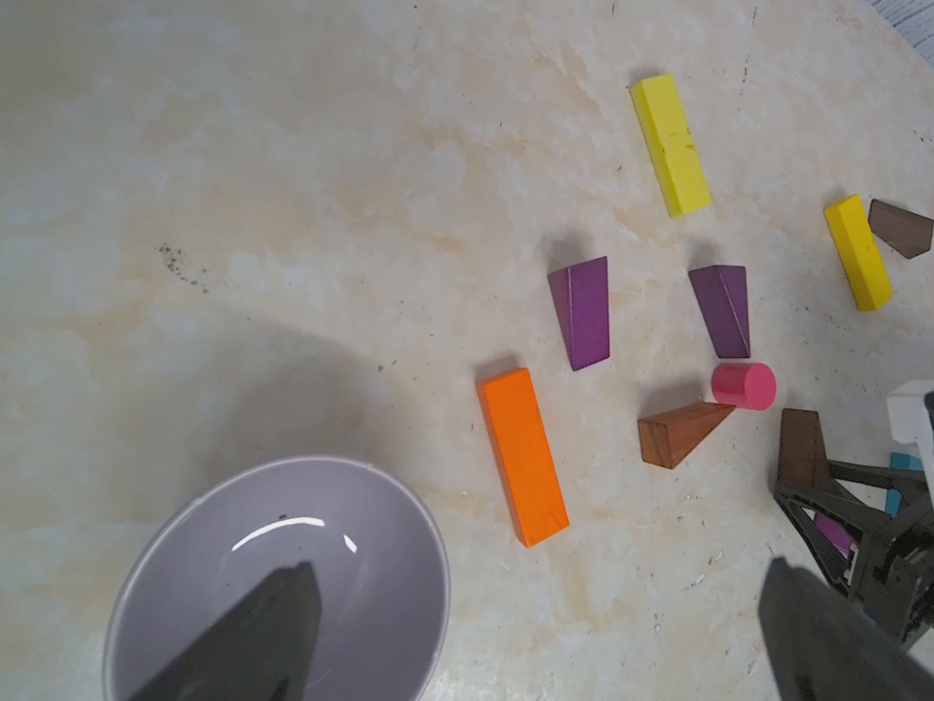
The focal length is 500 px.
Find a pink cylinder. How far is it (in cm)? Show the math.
Pixel: (743, 383)
Edge pixels: (713, 388), (776, 385)
Size in the image = √((776 − 713)² + (388 − 385)²) = 63 px
Physical size ≈ 4.1 cm
Distance = focal length × physical size / size in the image = 500 × 4.1 / 63 = 32.5 cm
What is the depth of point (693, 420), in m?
0.312
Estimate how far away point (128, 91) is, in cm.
22.9
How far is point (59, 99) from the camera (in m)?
0.218
